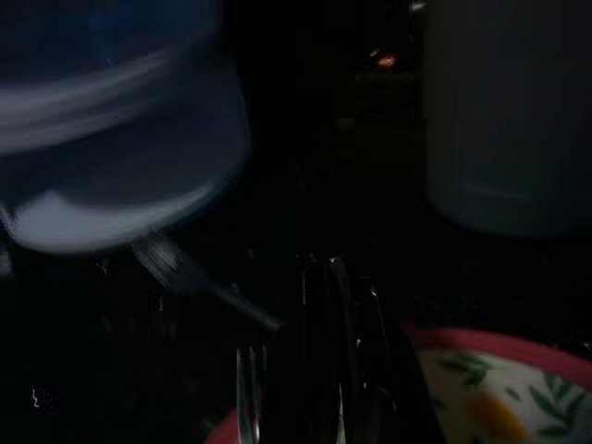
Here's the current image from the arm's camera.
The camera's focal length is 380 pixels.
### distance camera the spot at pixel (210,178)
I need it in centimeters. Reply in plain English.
In this image, the depth of the spot at pixel (210,178) is roughly 27.6 centimeters.

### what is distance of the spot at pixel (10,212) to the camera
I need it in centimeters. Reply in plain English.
The distance from the camera to the spot at pixel (10,212) is 29.0 centimeters.

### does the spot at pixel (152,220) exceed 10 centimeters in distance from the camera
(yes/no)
yes

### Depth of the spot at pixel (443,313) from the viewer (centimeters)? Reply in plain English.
From where the picture was taken, the spot at pixel (443,313) is about 18.6 centimeters away.

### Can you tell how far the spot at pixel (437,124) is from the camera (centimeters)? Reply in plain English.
The spot at pixel (437,124) is at a depth of 22.7 centimeters.

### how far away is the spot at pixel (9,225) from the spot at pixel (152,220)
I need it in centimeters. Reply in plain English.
A string stretched from the spot at pixel (152,220) to the spot at pixel (9,225) would measure 12.1 centimeters.

